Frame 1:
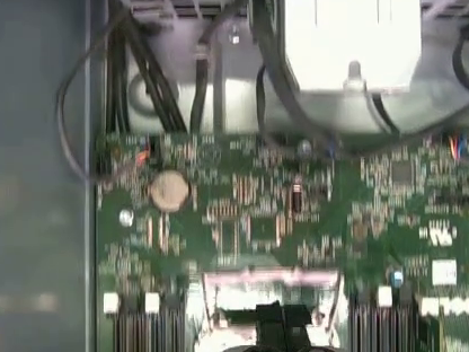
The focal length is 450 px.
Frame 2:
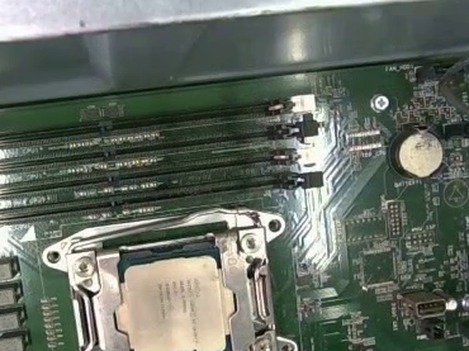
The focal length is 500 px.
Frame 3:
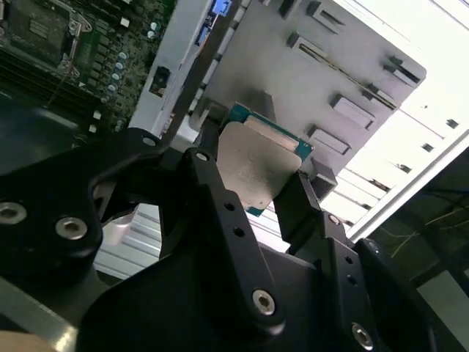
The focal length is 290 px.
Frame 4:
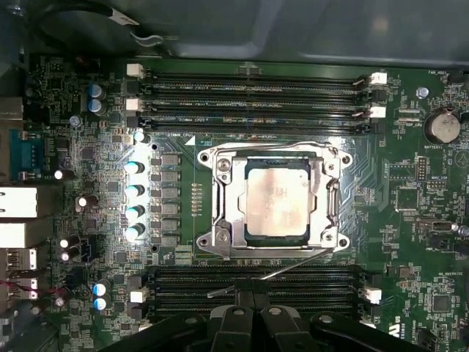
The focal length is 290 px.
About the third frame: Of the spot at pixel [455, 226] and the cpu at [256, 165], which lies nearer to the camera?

The cpu at [256, 165], it seems.

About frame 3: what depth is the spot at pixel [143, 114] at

Somewhere near 203 mm.

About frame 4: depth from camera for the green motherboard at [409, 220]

Estimated at 202 mm.

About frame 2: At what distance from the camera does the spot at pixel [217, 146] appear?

214 mm from the camera.

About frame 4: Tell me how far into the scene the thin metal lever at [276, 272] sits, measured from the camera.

I'd say 196 mm.

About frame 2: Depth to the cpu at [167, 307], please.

207 mm.

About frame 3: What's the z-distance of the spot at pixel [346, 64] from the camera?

Its depth is about 334 mm.

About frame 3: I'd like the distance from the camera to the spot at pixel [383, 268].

That's 101 mm.

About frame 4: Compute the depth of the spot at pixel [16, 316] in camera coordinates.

Looks like 173 mm.

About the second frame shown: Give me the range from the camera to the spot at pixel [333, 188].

Depth: 228 mm.

